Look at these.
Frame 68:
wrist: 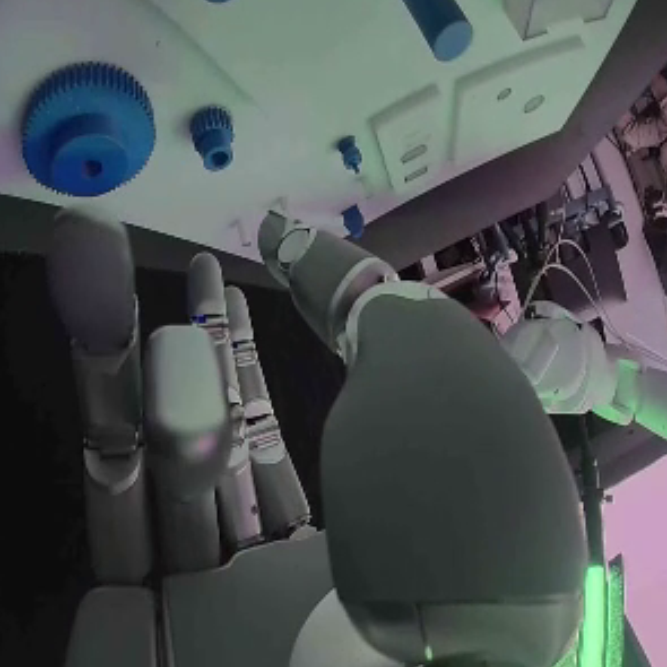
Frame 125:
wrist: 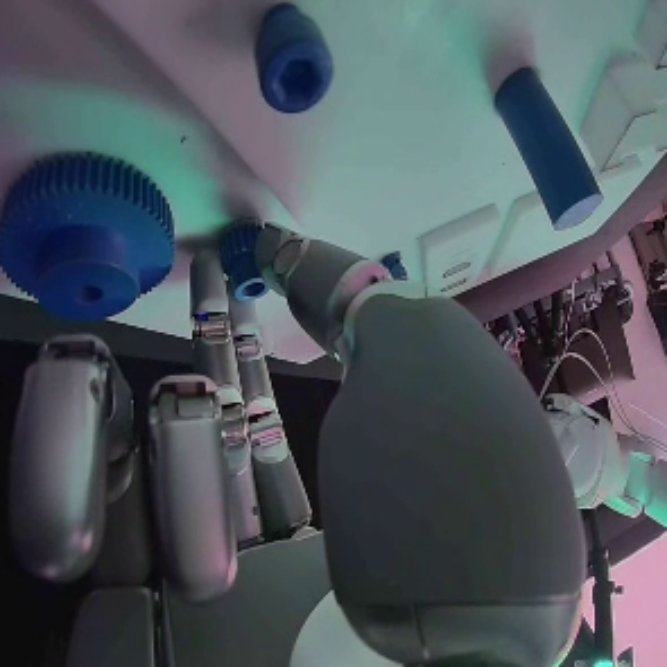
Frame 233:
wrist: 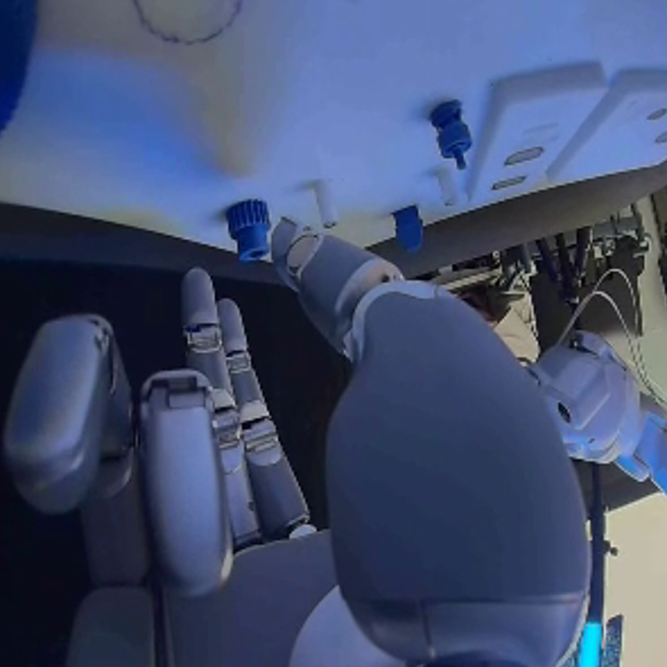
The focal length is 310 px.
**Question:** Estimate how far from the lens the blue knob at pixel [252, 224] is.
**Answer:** 14.9 cm

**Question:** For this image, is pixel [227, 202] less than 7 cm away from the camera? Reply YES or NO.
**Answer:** NO

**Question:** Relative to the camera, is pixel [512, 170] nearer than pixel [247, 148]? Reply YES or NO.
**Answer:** NO

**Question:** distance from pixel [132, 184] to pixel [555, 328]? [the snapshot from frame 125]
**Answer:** 93.9 cm

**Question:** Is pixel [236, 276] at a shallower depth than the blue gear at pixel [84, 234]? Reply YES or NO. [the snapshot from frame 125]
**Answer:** NO

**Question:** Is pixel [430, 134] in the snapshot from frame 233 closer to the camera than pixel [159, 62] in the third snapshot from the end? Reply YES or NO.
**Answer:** NO

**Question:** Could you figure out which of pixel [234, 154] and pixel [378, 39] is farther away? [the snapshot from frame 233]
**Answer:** pixel [234, 154]

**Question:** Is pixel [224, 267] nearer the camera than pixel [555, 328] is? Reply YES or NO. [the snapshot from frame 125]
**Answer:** YES

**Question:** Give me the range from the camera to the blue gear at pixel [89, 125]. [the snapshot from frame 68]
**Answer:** 8.9 cm

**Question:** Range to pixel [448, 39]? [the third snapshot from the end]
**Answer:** 8.6 cm

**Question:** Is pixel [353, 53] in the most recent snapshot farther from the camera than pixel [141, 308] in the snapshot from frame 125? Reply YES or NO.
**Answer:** NO

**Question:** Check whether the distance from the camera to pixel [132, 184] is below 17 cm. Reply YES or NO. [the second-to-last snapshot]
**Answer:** YES

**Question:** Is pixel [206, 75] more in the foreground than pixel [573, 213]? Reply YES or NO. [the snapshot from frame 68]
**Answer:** YES

